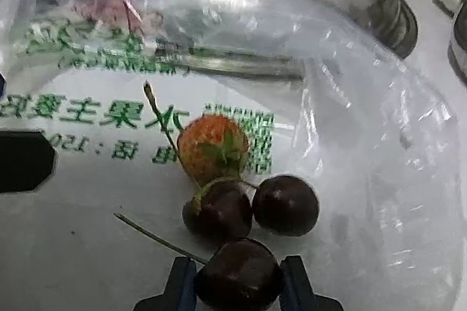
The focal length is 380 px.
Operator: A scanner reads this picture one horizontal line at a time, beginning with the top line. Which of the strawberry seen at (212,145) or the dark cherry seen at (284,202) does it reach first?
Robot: the strawberry
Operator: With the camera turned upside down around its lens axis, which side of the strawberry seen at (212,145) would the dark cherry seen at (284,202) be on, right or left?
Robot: left
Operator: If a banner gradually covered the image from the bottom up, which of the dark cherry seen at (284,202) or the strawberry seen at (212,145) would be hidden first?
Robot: the dark cherry
